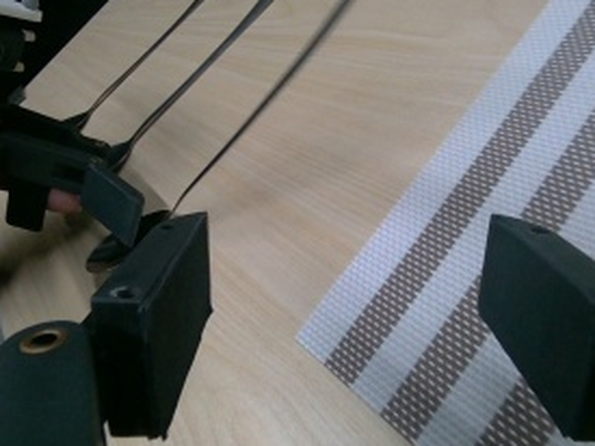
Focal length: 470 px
Q1. Could you estimate how far the spot at x=303, y=111 is from the camera? Use cm. Answer in JSON.
A1. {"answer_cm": 21.1}

Q2. Which is nearest the camera out of the spot at x=37, y=100 and the spot at x=414, y=16? Answer in JSON.
A2. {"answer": "spot at x=414, y=16"}

Q3. what is distance of the spot at x=537, y=379 to the camera
Use cm. Answer in JSON.
A3. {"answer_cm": 7.6}

Q4. How far into the scene is the spot at x=336, y=360, counting from the camera? Use cm. Answer in JSON.
A4. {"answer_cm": 13.7}

Q5. For the spot at x=583, y=161 and the spot at x=5, y=174, whose distance to the camera is larger? Answer in JSON.
A5. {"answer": "spot at x=5, y=174"}

Q6. what's the real distance the spot at x=37, y=100 to the spot at x=303, y=111
Use cm. Answer in JSON.
A6. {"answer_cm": 35.2}

Q7. Measure how far the spot at x=414, y=16 and the spot at x=336, y=360 are from each other. Use cm. Answer in JSON.
A7. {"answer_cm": 15.4}

